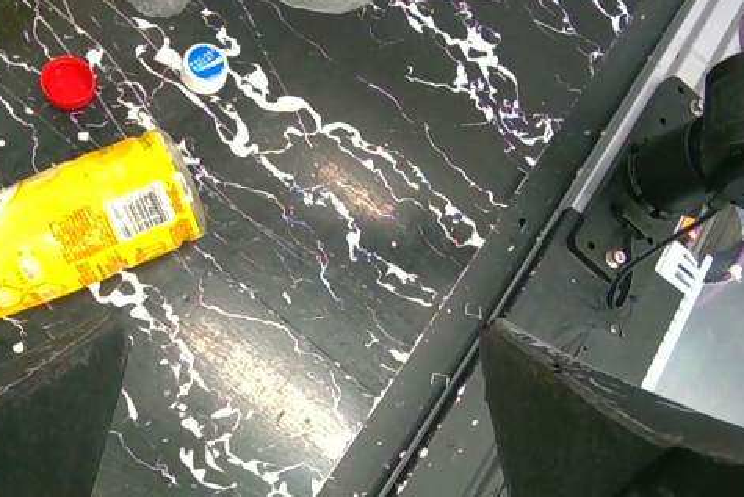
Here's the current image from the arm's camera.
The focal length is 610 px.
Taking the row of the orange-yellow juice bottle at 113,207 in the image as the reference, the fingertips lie below it.
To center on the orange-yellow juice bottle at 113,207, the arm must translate left.
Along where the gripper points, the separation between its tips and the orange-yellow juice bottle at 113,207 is 14 cm.
